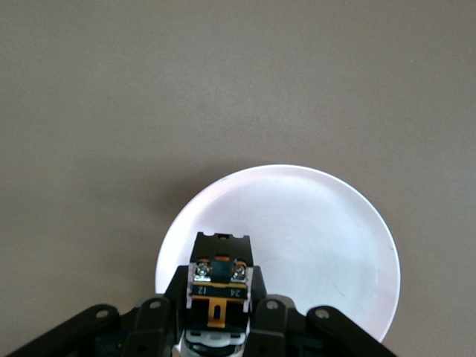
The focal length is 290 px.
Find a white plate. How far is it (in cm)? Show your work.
Position in the image: (323, 245)
Edges: (176, 217), (398, 266)
Apparent size = sqrt((398 - 176)^2 + (266 - 217)^2) = 227 px
Actual size ≈ 17.1 cm
Distance = focal length * actual size / apparent size = 290 * 17.1 / 227 = 21.8 cm
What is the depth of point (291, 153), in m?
0.227
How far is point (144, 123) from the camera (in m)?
0.224
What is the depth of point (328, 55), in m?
0.219
